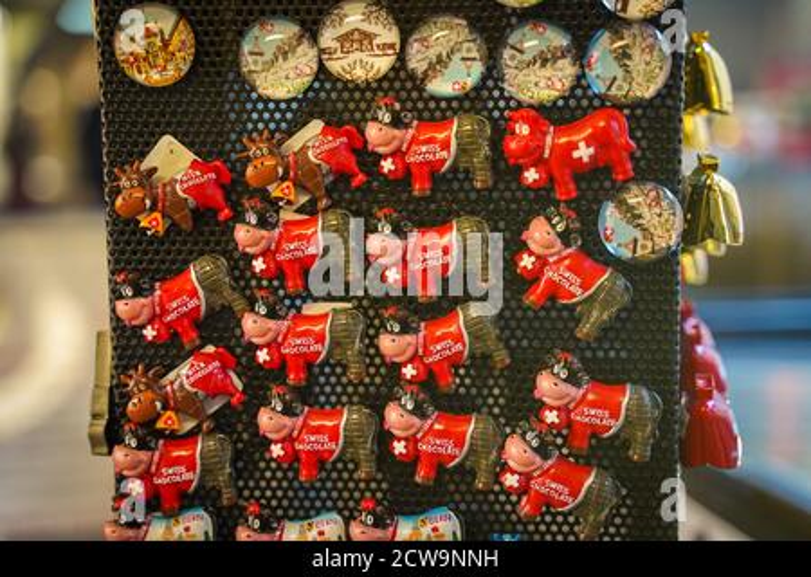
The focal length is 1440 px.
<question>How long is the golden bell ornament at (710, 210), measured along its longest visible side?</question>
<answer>1.8 in</answer>
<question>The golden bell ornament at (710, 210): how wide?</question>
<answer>1.0 in</answer>
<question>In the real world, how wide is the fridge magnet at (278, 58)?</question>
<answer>1.4 in</answer>
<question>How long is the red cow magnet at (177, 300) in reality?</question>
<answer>2.1 in</answer>
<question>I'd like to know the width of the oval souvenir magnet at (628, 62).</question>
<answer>1.5 in</answer>
